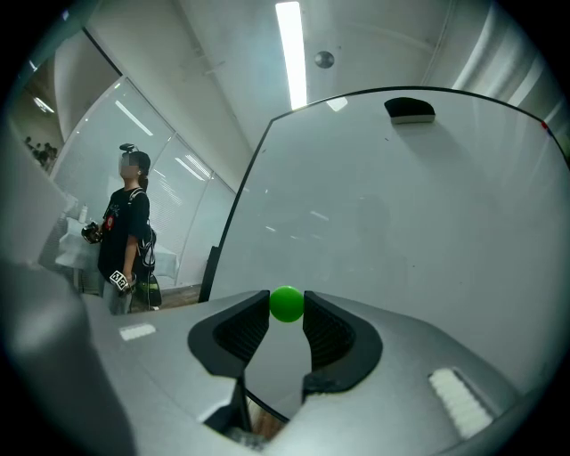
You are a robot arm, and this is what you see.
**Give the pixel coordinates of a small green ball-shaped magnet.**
column 286, row 304

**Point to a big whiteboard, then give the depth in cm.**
column 401, row 223, 17 cm

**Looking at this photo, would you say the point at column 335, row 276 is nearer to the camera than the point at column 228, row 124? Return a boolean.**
true

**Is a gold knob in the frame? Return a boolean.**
false

